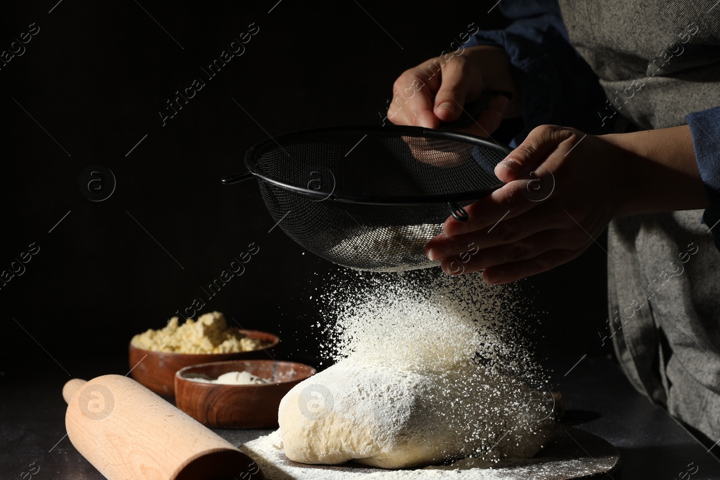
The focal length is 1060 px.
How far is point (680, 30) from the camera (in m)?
0.936
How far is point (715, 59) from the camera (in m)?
0.961
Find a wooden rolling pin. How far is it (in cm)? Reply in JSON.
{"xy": [176, 471], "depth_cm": 69.1}
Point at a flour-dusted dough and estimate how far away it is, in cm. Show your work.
Location: (404, 418)
Endpoints: (281, 416), (552, 421)
Size in pixels = sqrt((552 - 281)^2 + (421 - 416)^2) = 271 px
Physical size ≈ 21.4 cm
Distance = focal length * physical size / size in pixels = 1060 * 21.4 / 271 = 83.7 cm
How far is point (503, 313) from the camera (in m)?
0.925
